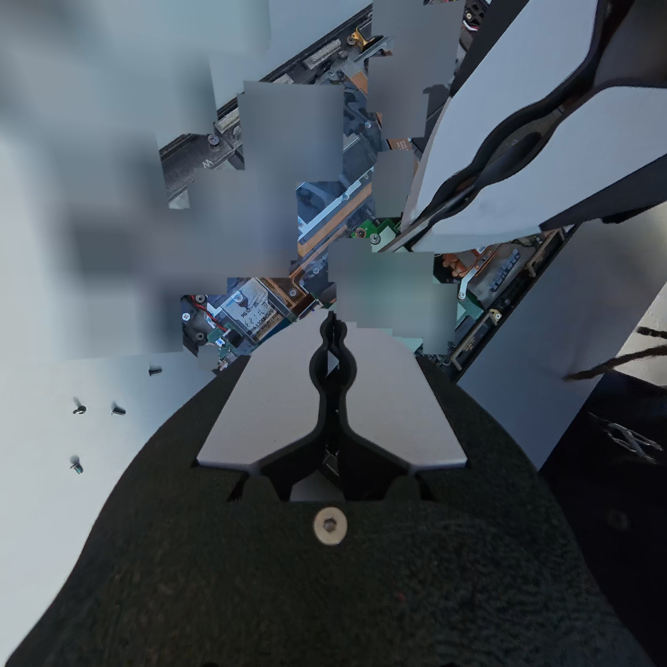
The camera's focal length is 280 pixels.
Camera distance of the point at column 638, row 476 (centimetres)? 18.3 cm
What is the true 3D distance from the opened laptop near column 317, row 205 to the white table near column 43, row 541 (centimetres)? 22.0 cm
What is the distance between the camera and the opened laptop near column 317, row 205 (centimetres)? 16.9 cm
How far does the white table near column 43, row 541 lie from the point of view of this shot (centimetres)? 13.2 cm
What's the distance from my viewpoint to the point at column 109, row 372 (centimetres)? 14.4 cm
